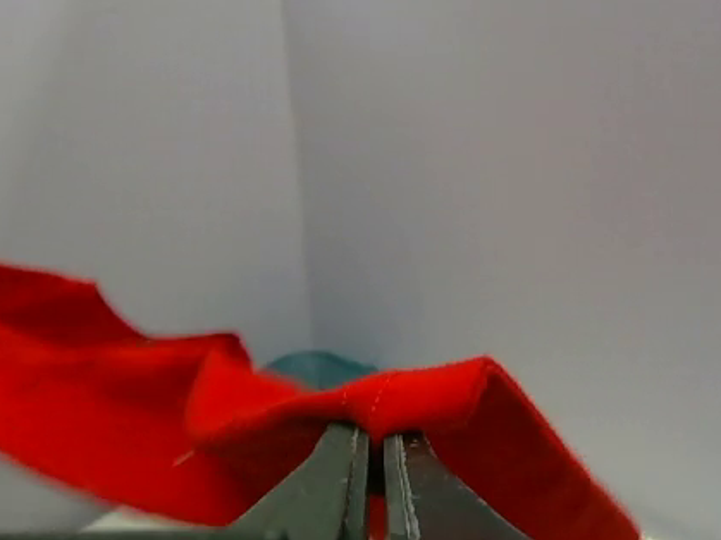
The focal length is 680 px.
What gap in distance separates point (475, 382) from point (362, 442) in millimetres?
33

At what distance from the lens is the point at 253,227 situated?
117.1 centimetres

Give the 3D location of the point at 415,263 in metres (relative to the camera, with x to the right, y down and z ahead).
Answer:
(0.089, -0.008, 1.094)

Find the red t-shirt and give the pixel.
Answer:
(43, 365)

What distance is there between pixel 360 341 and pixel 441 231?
311mm

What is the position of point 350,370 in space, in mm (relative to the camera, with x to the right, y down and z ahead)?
(-19, 192, 1278)

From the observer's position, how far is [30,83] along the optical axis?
861mm

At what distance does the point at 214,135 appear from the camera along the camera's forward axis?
1073mm

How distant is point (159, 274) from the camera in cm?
105.2

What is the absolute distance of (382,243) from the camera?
1.13 m

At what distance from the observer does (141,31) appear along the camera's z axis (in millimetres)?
955

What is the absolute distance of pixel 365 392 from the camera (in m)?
0.13

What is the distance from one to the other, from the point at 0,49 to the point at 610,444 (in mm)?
934

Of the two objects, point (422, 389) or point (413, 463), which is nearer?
point (413, 463)

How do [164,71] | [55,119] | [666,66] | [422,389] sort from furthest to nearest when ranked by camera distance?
[164,71] → [55,119] → [666,66] → [422,389]

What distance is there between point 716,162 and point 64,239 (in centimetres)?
81.7

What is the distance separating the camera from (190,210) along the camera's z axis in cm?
106.9

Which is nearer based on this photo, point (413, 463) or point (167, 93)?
point (413, 463)
